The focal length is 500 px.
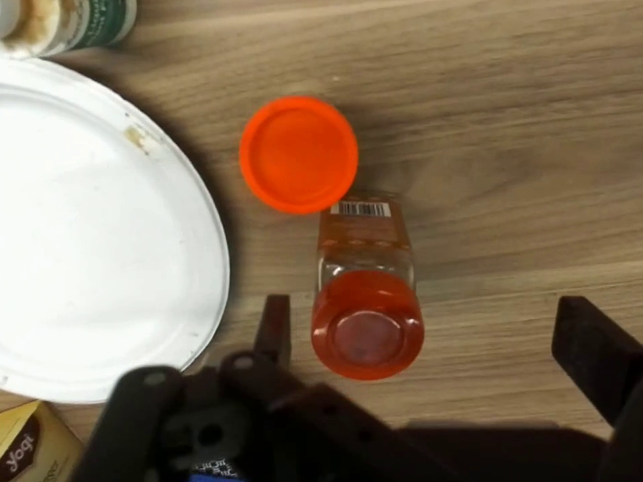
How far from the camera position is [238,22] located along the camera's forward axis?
24.1cm

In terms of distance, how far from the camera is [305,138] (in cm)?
20.9

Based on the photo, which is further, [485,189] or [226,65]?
[485,189]

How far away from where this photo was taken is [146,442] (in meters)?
0.089

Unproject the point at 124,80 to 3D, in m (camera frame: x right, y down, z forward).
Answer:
(-0.100, -0.082, 0.255)

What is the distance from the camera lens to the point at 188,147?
269mm

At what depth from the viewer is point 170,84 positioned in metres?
0.255

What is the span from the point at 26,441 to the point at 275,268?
20.4 cm

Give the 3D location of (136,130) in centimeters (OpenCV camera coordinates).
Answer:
(-9.0, -5.4, 24.5)

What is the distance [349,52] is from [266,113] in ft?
0.220

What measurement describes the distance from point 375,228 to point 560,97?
0.128 metres

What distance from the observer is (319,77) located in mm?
250

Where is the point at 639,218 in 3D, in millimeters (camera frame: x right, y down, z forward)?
(179, -13, 276)

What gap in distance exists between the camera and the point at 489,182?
0.890 feet

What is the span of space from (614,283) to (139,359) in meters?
0.297

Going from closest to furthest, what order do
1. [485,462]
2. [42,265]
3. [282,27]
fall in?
[485,462], [282,27], [42,265]

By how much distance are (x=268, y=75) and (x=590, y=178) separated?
18.1cm

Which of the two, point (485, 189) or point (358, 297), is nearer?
point (358, 297)

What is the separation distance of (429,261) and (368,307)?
136 mm

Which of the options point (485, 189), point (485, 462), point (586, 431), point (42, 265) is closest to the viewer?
point (485, 462)

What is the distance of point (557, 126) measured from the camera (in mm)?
256

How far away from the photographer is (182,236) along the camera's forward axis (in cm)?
28.6
